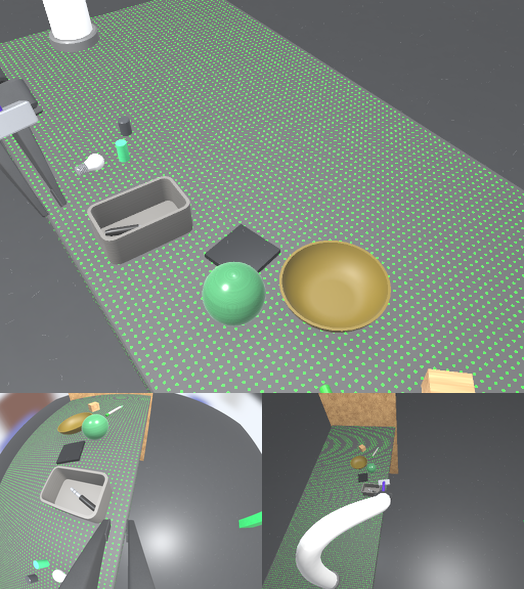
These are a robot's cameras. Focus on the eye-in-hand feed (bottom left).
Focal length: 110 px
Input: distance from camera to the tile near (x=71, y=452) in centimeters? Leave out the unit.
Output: 21.6
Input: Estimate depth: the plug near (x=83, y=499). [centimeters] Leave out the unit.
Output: 16.1
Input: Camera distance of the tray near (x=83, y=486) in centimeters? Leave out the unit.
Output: 18.2
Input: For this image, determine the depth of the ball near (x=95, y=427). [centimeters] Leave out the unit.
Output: 19.0
